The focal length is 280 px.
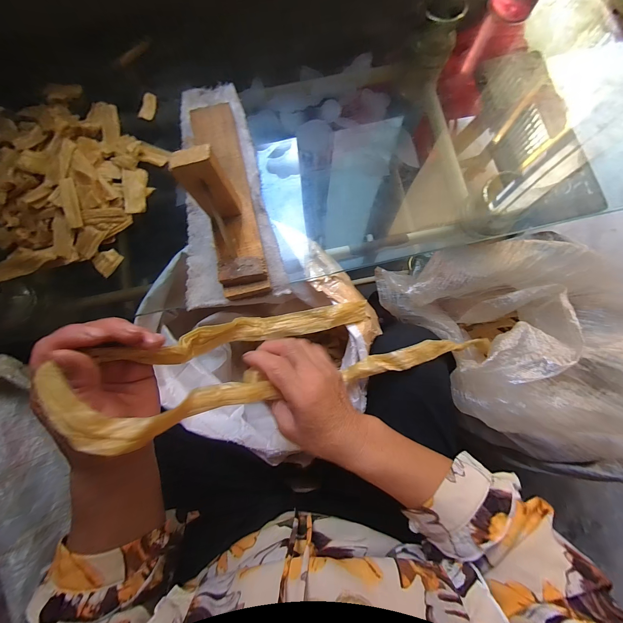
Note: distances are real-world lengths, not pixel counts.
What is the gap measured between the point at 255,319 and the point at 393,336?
0.683 feet

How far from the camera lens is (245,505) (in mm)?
496

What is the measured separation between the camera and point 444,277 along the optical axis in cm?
40.0

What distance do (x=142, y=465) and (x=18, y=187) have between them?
0.40 metres

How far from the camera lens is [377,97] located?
41.7cm

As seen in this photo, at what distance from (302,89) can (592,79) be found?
1427 mm

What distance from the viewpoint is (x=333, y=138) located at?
414mm

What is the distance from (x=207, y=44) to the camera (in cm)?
46.3

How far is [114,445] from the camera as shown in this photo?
0.607ft

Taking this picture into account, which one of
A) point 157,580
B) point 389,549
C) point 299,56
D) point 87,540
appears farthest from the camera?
point 299,56

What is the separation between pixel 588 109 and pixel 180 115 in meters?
1.62

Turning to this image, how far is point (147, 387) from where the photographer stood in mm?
254

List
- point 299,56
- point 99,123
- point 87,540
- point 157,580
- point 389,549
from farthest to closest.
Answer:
point 299,56 > point 99,123 > point 389,549 > point 157,580 > point 87,540

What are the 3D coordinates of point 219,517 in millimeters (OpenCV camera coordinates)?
(-152, 342, 462)

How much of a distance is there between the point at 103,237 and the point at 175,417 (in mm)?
299

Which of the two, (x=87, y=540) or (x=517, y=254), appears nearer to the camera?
(x=87, y=540)

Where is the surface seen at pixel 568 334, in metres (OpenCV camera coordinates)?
(0.352, 0.032, 0.382)

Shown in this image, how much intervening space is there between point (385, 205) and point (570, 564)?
0.46 meters

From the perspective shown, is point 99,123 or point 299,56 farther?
point 299,56

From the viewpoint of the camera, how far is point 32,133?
15.66 inches

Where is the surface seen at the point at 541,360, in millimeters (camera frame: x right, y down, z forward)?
(294, 62, 357)

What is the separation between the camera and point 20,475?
338mm

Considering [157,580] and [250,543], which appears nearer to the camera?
[157,580]
